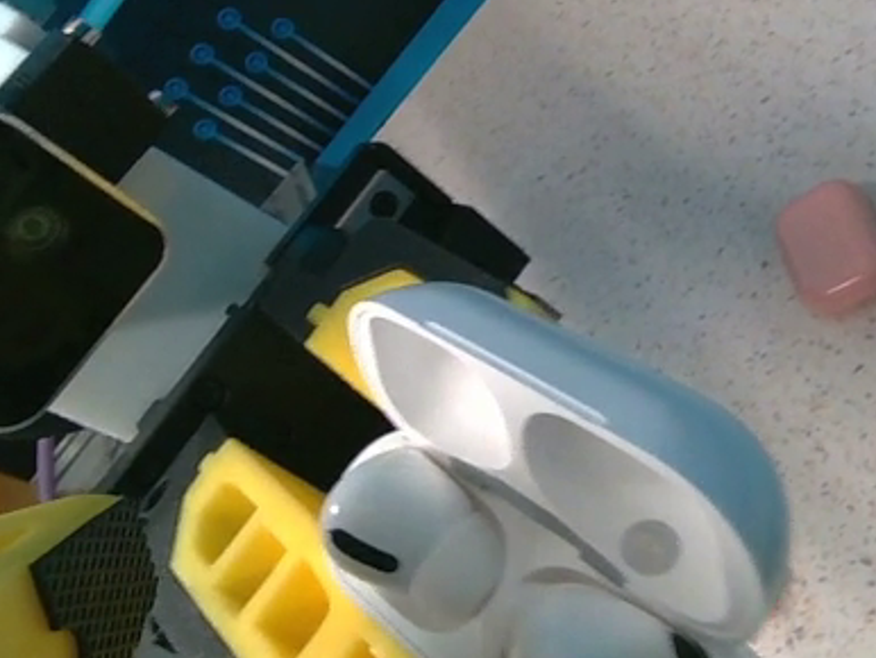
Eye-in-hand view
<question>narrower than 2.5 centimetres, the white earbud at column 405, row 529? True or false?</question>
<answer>true</answer>
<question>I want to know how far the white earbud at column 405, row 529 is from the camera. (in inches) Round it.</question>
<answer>4 inches</answer>
